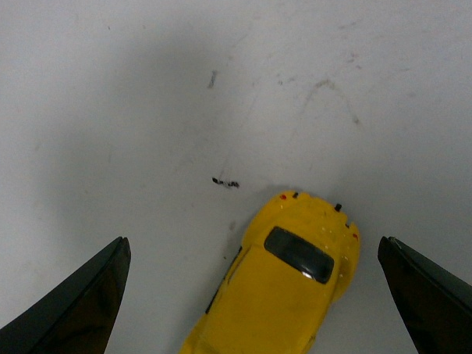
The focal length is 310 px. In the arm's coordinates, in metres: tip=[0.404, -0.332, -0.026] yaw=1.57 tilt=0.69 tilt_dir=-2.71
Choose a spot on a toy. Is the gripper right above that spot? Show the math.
Toy: at (281, 287)
Spot straight below the gripper: (261, 234)
Error right in the picture ≈ 0.009 m
Error up in the picture ≈ -0.018 m
Picture right, in the arm's axes = (cos(yaw), sin(yaw)) = (cos(1.57), sin(1.57)) = (0.001, 1.000)
Picture up, in the arm's axes = (-sin(yaw), cos(yaw)) = (-1.000, 0.001)
Move = error right × picture right + error up × picture up = 0.009 × (0.001, 1.000) + (-0.018) × (-1.000, 0.001) = (0.018, 0.009) m
Target = tip + move = (0.404, -0.332) + (0.018, 0.009) = (0.422, -0.323) m
Distance to move = √(0.018² + 0.009²) = 0.02012 m
Lined up (within 0.02 m)? 0.02012 ≥ 0.02, so no
